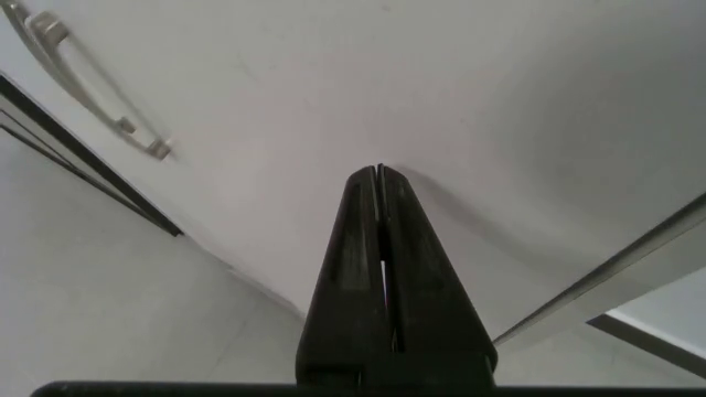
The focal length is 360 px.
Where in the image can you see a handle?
(72, 83)

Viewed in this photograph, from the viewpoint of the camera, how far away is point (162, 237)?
962 millimetres

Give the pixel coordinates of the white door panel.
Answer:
(330, 76)
